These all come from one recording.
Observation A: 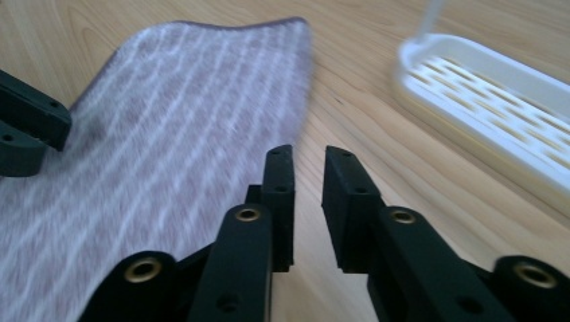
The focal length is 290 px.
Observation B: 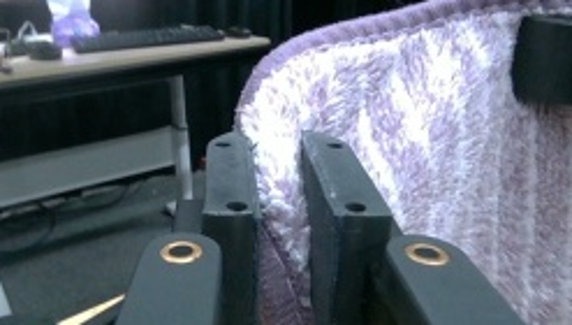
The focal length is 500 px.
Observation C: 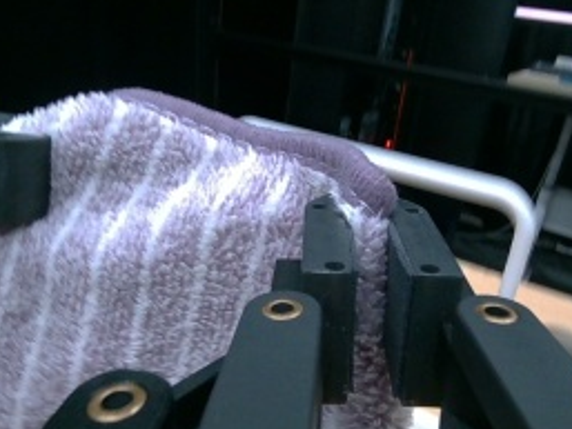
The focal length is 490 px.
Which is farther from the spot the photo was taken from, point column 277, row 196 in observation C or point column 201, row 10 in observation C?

Point column 201, row 10 in observation C.

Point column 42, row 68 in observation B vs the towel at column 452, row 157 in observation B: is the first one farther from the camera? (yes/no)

Yes.

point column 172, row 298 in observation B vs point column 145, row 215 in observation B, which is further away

Point column 145, row 215 in observation B.

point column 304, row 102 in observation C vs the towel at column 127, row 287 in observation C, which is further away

Point column 304, row 102 in observation C.

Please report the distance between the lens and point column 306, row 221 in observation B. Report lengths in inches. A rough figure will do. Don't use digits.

Four inches.

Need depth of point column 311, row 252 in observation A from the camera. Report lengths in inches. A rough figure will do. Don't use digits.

Five inches.

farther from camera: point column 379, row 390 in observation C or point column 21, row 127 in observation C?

Point column 21, row 127 in observation C.

